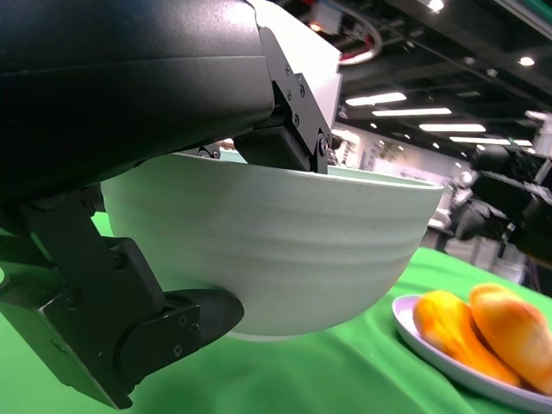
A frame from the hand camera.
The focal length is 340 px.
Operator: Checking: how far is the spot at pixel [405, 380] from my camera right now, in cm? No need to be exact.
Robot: Roughly 29cm from the viewpoint.
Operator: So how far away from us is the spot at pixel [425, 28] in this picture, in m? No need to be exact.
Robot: Around 4.16m.
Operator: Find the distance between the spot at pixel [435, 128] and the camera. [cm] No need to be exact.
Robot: That's 566cm.
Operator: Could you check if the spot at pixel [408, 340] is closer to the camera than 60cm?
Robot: Yep.
